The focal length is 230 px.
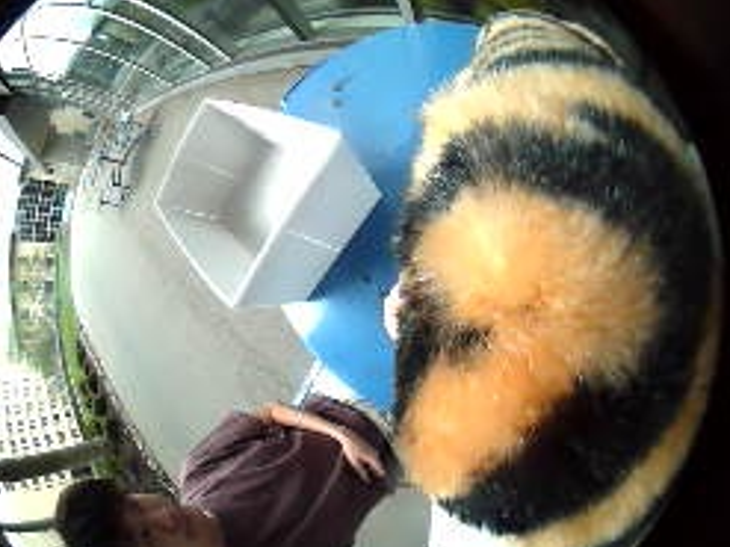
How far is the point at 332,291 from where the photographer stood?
51.6 centimetres

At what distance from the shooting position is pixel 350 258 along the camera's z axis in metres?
0.514

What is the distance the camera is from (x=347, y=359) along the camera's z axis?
49.9 cm

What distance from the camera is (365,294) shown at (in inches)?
19.72

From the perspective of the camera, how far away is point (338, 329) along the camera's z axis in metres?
0.508

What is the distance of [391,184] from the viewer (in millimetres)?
507

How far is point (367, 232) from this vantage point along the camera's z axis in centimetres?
51.1

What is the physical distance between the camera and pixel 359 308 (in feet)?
1.643
